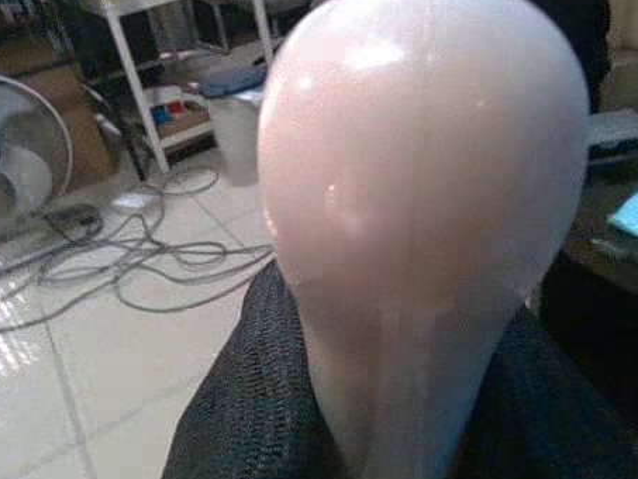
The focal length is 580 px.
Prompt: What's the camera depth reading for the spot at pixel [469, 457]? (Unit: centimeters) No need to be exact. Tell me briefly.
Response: The depth is 7 cm.

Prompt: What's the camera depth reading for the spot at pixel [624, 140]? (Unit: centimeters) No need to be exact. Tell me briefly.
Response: The depth is 84 cm.

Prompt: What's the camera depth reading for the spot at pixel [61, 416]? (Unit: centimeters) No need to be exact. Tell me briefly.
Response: The depth is 113 cm.

